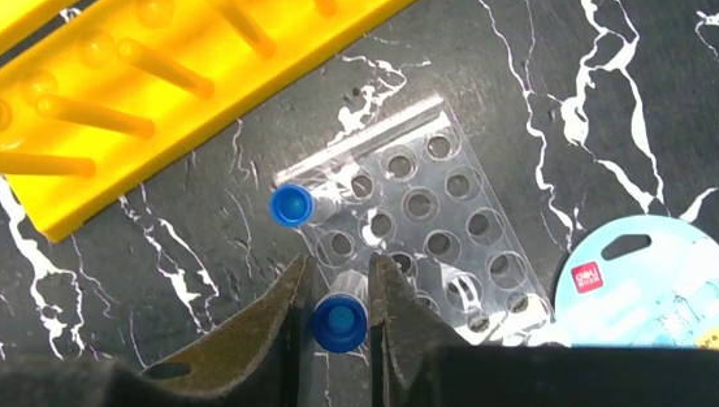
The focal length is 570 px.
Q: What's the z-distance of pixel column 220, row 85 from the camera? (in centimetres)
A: 24.6 centimetres
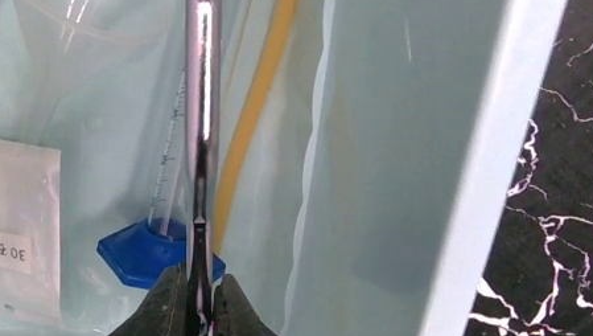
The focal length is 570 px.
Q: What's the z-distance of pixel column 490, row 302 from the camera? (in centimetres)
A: 32.8 centimetres
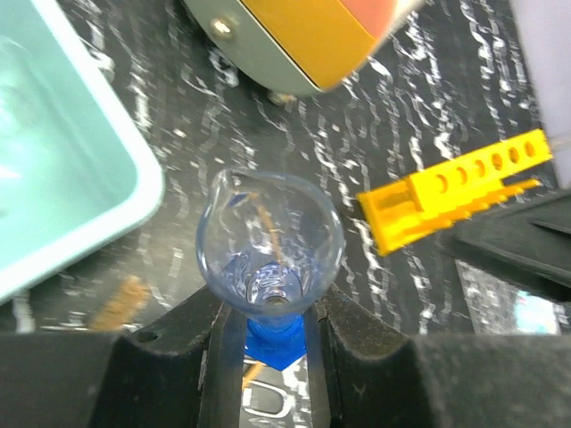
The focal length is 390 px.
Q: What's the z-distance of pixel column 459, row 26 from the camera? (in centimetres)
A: 60.5 centimetres
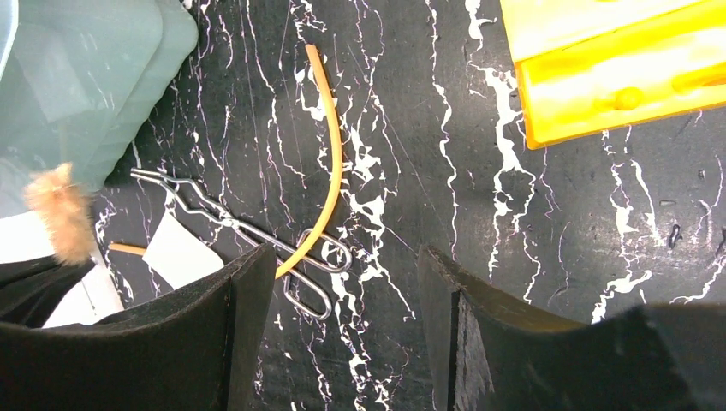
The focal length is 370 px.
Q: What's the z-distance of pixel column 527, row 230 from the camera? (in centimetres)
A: 23.1 centimetres
